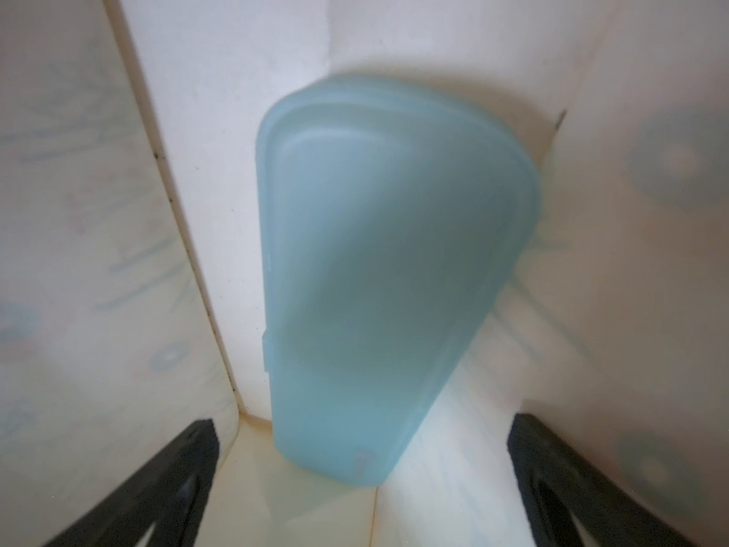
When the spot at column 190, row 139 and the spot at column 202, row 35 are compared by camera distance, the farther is the spot at column 190, row 139.
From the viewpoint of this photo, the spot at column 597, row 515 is 6.5 centimeters away.
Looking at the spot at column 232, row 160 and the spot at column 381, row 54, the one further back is the spot at column 232, row 160.
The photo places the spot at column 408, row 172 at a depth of 8.3 centimeters.
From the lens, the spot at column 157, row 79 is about 9.0 centimeters away.
